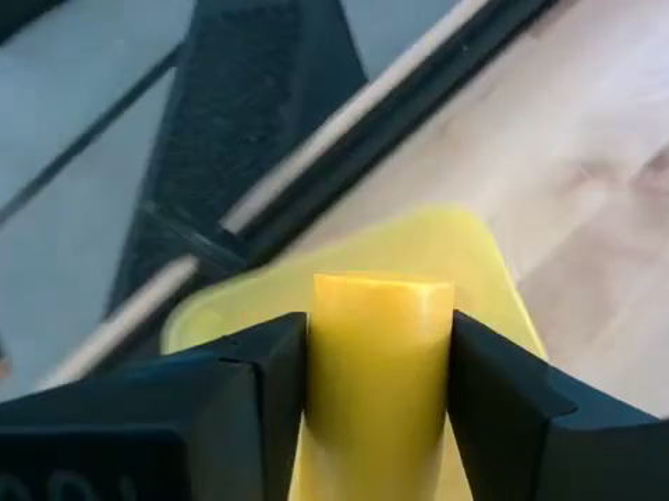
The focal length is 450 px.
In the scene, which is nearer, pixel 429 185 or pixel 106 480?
pixel 106 480

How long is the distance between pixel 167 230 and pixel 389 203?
4.70 inches

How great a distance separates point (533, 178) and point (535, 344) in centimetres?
11.7

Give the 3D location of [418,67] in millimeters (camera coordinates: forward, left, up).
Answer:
(253, -47, 102)

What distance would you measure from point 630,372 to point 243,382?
18.5cm

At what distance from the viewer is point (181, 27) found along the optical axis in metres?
1.742

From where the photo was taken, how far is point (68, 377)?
23.7 centimetres

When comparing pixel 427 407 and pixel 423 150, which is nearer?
pixel 427 407

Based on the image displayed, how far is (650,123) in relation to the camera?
0.218m

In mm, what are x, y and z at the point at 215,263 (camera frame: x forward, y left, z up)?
(234, 62, -7)

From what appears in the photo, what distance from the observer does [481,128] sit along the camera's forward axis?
0.243m

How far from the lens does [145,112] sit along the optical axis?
5.361 ft

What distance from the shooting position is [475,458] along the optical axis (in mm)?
81

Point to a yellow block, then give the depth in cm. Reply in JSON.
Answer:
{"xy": [381, 363], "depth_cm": 8.5}

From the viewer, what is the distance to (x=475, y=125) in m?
0.244

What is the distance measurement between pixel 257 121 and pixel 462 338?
1.965ft

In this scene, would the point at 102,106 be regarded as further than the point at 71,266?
Yes

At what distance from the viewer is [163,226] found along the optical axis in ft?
0.793
